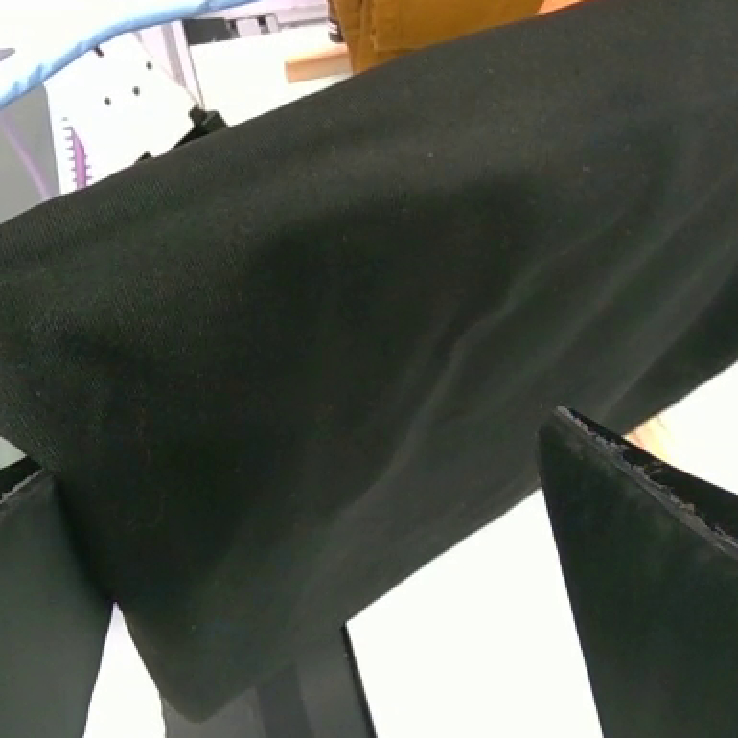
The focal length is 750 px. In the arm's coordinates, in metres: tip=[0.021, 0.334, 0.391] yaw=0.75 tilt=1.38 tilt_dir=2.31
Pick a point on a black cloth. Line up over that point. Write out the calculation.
Black cloth: pixel (284, 349)
Going straight down, the gripper lands at: (339, 421)
Error right in the image ≈ -0.011 m
Error up in the image ≈ 0.003 m
Image right, in the arm's axes = (cos(yaw), sin(yaw)) = (cos(0.75), sin(0.75)) = (0.732, 0.682)
Image up, in the arm's axes = (-sin(yaw), cos(yaw)) = (-0.682, 0.732)
Move = error right × image right + error up × image up = -0.011 × (0.732, 0.682) + 0.003 × (-0.682, 0.732) = (-0.010, -0.005) m
Goal = tip + move = (0.021, 0.334) + (-0.010, -0.005) = (0.011, 0.329) m
Distance to move = √((-0.010)² + (-0.005)²) = 0.011 m
Already lined up (within 0.02 m)? 0.011 < 0.02, so yes
